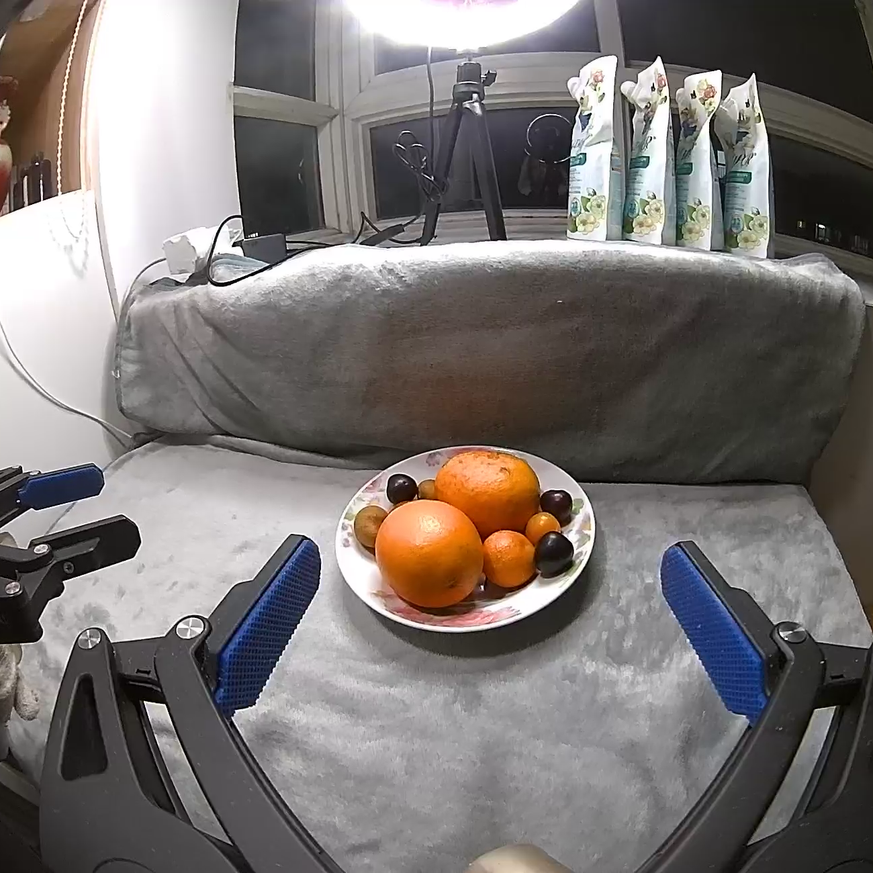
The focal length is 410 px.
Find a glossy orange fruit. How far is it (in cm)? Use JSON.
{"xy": [430, 556], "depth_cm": 20.9}
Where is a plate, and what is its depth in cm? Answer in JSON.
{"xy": [486, 608], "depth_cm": 22.7}
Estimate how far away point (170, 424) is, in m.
0.419
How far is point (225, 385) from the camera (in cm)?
37.6
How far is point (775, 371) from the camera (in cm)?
26.6
